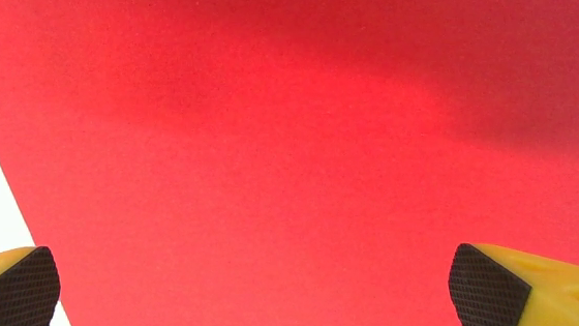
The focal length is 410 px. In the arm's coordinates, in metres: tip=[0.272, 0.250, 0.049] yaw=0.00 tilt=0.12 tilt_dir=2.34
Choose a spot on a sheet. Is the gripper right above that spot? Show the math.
Sheet: pixel (272, 122)
Spot straight below the gripper: (261, 181)
Error right in the picture ≈ 0.004 m
Error up in the picture ≈ 0.020 m
Picture right, in the arm's axes = (cos(yaw), sin(yaw)) = (cos(0.00), sin(0.00)) = (1.000, 0.000)
Picture up, in the arm's axes = (-sin(yaw), cos(yaw)) = (0.000, 1.000)
Move = error right · picture right + error up · picture up = 0.004 · (1.000, 0.000) + 0.020 · (0.000, 1.000) = (0.004, 0.020) m
New position = tip + move = (0.272, 0.250) + (0.004, 0.020) = (0.276, 0.270) m
Distance to move = √(0.004² + 0.020²) = 0.02040 m
Lined up (within 0.02 m)? 0.02040 ≥ 0.02, so no
